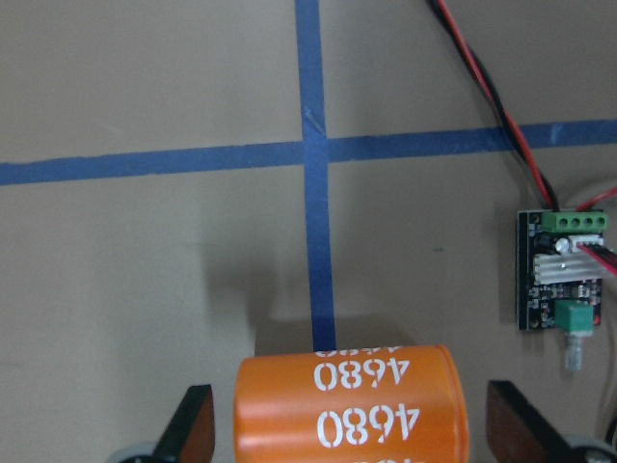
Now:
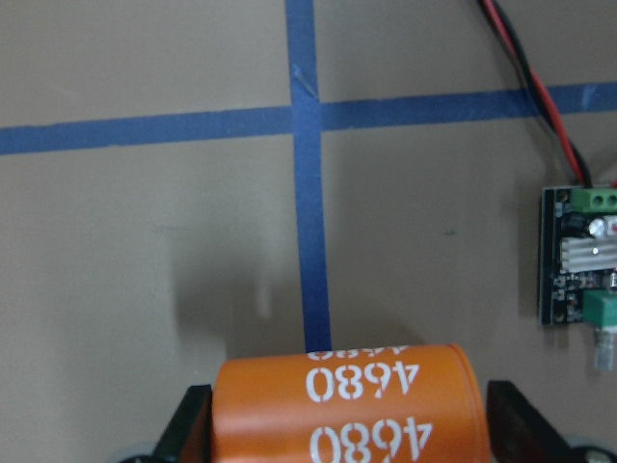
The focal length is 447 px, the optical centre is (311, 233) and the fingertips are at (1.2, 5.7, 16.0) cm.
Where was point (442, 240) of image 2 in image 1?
[432, 256]
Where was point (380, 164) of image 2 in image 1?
[378, 190]
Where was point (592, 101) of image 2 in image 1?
[559, 138]
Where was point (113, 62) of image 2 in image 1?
[153, 104]
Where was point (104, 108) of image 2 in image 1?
[144, 142]
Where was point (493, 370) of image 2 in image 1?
[478, 369]
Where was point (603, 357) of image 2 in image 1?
[572, 358]
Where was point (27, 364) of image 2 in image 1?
[71, 362]
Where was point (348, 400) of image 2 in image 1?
[349, 389]
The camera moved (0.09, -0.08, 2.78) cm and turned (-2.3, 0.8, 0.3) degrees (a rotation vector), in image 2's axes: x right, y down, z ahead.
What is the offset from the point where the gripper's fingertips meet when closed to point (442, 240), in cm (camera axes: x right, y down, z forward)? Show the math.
Same point in image 1: (432, 256)
Lens distortion: small
With the camera's turn undone = (432, 256) rotated by (2.3, -0.8, -0.3) degrees = (425, 237)
Disparity in x = 425 - 442 = -17 px
Pixels from centre = 425 - 311 = 114 px
Depth = (focal length × move right - pixels from centre × move ahead) / disparity = (447 × 0.09 - 114 × 2.78) / (-17) = (40.23 - 316.92) / (-17) = -276.69 / (-17) = 16.3 cm
Right of the camera = (x - centre x) × depth / focal length = (442 - 311) × 16.3 / 447 = 4.8 cm
Down from the camera = (y - centre y) × depth / focal length = (240 - 233) × 16.3 / 447 = 0.3 cm
From the fingertips = (right, down, depth) - fingertips = (4.8, 0.3, 16.3) - (1.2, 5.7, 16.0) = (3.6, -5.4, 0.3) cm
Between the fingers? no
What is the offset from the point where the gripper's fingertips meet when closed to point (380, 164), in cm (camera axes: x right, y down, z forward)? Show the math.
Same point in image 1: (378, 190)
Lens distortion: small
With the camera's turn undone = (378, 190) rotated by (2.3, -0.8, -0.3) degrees = (372, 172)
Disparity in x = 372 - 380 = -8 px, too small to triangulate
Estimated depth ≈ 16.5 cm
Right of the camera = (x - centre x) × depth / focal length = (380 - 311) × 16.5 / 447 = 2.5 cm
Down from the camera = (y - centre y) × depth / focal length = (164 - 233) × 16.5 / 447 = -2.5 cm
From the fingertips = (right, down, depth) - fingertips = (2.5, -2.5, 16.5) - (1.2, 5.7, 16.0) = (1.3, -8.2, 0.5) cm
Between the fingers? no
